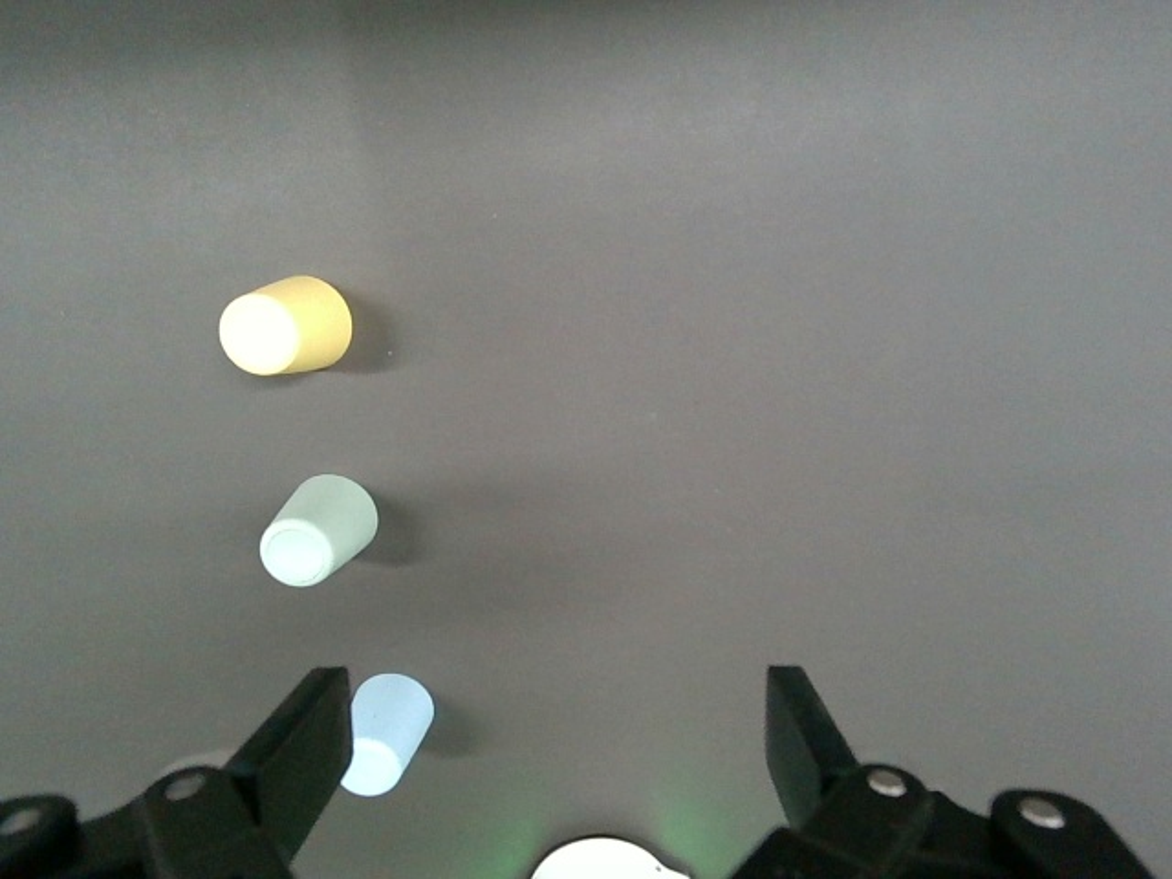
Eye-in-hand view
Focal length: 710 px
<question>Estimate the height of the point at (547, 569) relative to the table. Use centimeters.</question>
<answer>It's 0.0 cm up.</answer>
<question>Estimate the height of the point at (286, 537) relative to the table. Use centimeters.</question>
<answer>It's 9.2 cm up.</answer>
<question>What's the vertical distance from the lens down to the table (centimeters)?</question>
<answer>It's 57.9 cm up.</answer>
